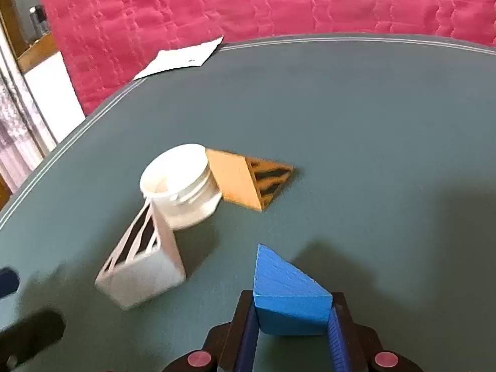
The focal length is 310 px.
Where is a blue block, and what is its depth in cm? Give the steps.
Location: (290, 304)
Edge pixels: (253, 288), (331, 296)
Size in the image = sqrt((331 - 253)^2 + (296 - 288)^2) = 78 px
Actual size ≈ 2.8 cm
Depth = focal length * actual size / size in the image = 310 * 2.8 / 78 = 11.1 cm
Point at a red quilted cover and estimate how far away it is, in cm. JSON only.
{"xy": [120, 3], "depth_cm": 46.4}
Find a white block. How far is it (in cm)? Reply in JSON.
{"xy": [143, 268], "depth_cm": 13.8}
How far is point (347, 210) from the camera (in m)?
0.172
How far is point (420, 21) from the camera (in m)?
0.377
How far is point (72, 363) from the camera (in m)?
0.130
